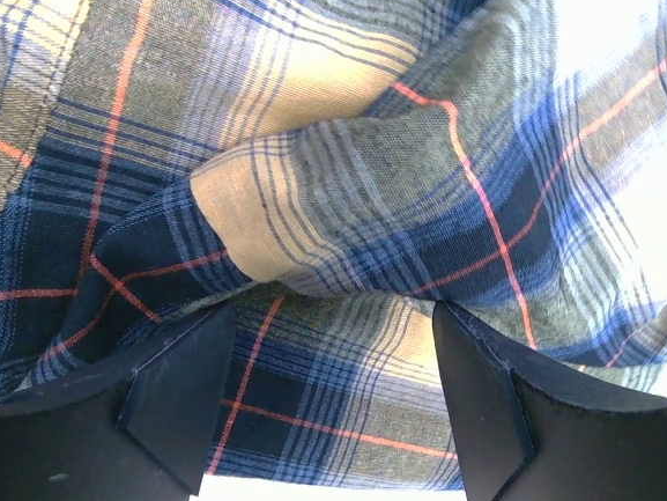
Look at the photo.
- Is the point at (x=224, y=384) further back in the scene than the point at (x=461, y=344)? (Y/N)
- Y
- Distance between the point at (x=189, y=59) and the point at (x=284, y=248) please
- 5.4cm
- Need depth of the point at (x=271, y=220) from the camera.
- 12.1cm
- I need to know if the point at (x=268, y=265) is closer than 30cm to the camera. (Y/N)
- Y
- Looking at this photo, what's the depth of the point at (x=16, y=61)?
- 10.7cm
- Tell me if the point at (x=284, y=248) is nearer to the camera than 25cm. (Y/N)
- Y
